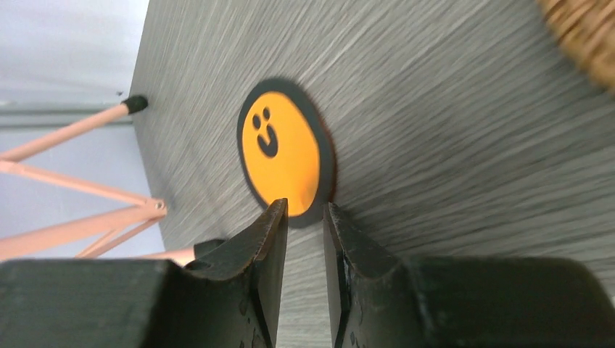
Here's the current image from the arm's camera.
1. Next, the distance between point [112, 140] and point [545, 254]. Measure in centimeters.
Close to 57.4 cm.
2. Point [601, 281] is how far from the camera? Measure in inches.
I'd estimate 3.1 in.
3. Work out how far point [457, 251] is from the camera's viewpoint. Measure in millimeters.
It's roughly 107 mm from the lens.
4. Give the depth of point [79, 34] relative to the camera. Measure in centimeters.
Depth: 35.8 cm.
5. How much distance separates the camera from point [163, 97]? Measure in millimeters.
Somewhere near 327 mm.
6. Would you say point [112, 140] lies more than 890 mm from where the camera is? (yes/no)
no
